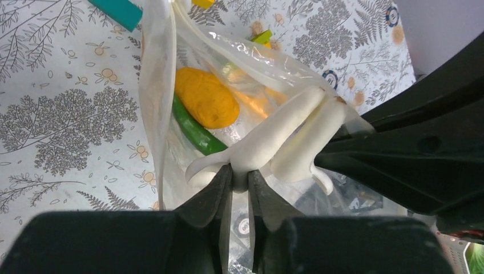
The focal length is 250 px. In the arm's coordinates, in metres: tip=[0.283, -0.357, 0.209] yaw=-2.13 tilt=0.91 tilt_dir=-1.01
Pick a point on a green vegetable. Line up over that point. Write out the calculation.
Green vegetable: at (194, 131)
Where the gripper would land: (169, 143)
Gap right in the image ≈ 0.023 m
Gap up in the image ≈ 0.017 m
Image right, in the arm's axes = (cos(yaw), sin(yaw)) = (cos(-2.13), sin(-2.13)) = (-0.531, -0.848)
Image up, in the arm's axes = (-sin(yaw), cos(yaw)) = (0.848, -0.531)
Move = gap right × image right + gap up × image up = 0.023 × (-0.531, -0.848) + 0.017 × (0.848, -0.531) = (0.002, -0.029) m
Target = tip + move = (0.283, -0.357) + (0.002, -0.029) = (0.285, -0.386) m
Length of the move = √(0.002² + (-0.029)²) = 0.029 m
Lined up before the move (within 0.02 m)? 0.029 ≥ 0.02, so no
